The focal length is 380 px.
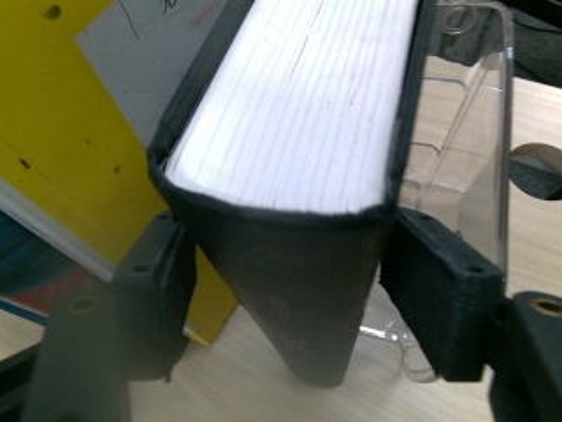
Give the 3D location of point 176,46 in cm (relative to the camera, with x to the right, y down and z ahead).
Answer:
(-3.4, -5.3, 12.1)

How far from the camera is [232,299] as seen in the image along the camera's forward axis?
0.25 m

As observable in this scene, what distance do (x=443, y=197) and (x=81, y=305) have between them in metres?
0.27

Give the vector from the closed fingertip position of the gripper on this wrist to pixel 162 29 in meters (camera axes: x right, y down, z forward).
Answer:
(-0.037, -0.061, 0.000)

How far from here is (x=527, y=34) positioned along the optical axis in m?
1.22

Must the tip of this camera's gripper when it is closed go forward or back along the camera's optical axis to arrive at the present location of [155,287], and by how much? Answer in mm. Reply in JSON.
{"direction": "back", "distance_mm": 46}

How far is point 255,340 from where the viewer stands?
0.25 metres

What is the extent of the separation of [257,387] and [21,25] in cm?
22.3

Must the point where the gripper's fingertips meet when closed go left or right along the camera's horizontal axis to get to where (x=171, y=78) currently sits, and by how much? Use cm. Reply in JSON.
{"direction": "left", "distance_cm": 3.8}

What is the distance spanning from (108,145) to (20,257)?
0.04m

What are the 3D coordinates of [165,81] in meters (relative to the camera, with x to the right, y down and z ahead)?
(-0.038, -0.042, 0.123)

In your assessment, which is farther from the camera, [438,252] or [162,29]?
[162,29]

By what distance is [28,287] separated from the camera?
0.393ft

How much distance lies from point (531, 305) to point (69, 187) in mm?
112

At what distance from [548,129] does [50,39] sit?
0.35 metres

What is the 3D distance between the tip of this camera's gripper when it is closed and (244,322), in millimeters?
161

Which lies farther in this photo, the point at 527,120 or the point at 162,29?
the point at 527,120

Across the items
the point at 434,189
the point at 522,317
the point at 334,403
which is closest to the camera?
the point at 522,317

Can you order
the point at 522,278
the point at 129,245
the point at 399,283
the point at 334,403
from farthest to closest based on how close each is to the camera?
the point at 522,278
the point at 334,403
the point at 129,245
the point at 399,283

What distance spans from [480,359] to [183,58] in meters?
0.12

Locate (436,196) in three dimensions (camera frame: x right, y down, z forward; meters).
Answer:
(0.114, -0.011, 0.289)

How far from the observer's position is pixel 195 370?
24.4cm

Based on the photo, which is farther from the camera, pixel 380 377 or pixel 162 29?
pixel 380 377

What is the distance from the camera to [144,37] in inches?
4.28

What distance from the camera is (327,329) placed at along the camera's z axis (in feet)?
0.38

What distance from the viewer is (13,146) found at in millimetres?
87

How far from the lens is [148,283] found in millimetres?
66
